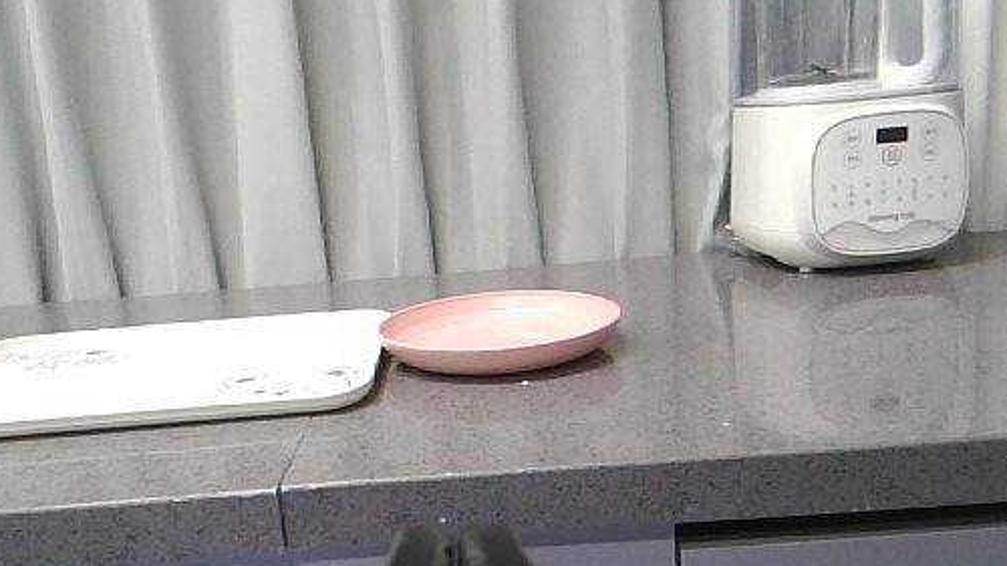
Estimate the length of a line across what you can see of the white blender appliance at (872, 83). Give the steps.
True span: about 22.2 cm
Endpoints: (736, 83), (959, 83)
Span in the image = 959 - 736 = 223 px
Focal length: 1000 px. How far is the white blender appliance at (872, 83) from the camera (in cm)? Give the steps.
Depth = focal length * true span / span in the image = 1000 * 22.2 / 223 = 99.6 cm
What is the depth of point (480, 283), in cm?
110.4
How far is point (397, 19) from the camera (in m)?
1.10
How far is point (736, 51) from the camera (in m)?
1.09
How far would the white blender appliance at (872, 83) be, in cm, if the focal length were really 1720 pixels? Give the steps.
Depth = focal length * true span / span in the image = 1720 * 22.2 / 223 = 171.2 cm
